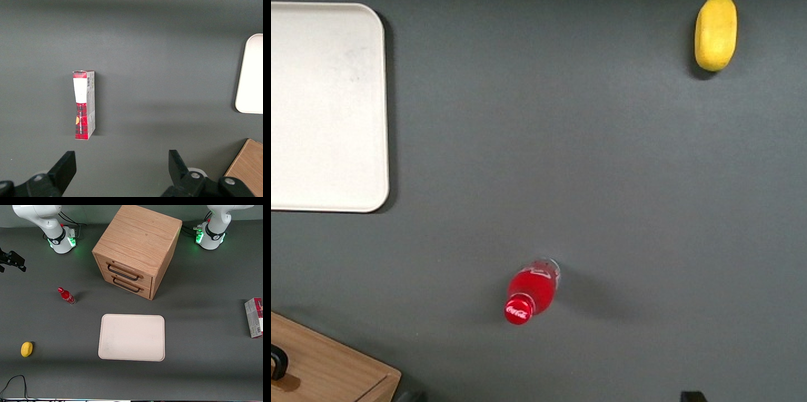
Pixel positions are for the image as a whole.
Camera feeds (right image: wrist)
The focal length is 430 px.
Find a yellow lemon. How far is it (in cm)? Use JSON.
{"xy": [716, 31], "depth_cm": 50.8}
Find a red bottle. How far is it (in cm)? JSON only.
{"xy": [529, 294], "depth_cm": 46.8}
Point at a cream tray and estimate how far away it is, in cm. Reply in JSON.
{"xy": [299, 109], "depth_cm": 58.1}
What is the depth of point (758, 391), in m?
0.62
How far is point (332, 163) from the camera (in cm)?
59.0
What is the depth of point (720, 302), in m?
0.61
